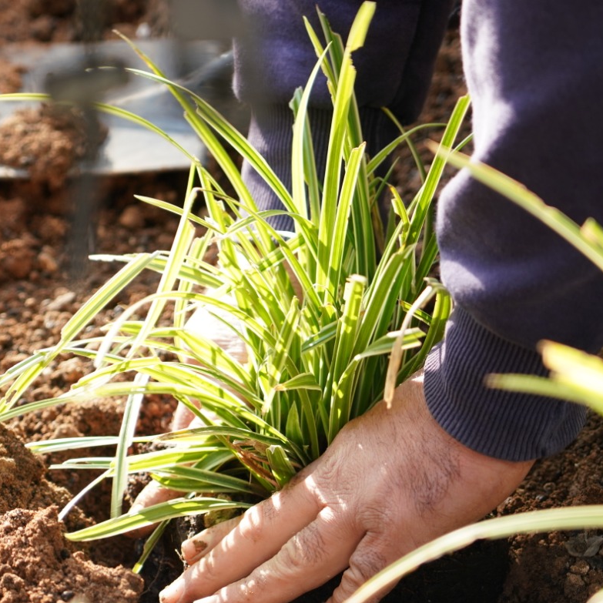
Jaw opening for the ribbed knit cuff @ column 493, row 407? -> 7.7 cm
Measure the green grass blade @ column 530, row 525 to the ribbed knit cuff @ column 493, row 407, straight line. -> 15.1 cm
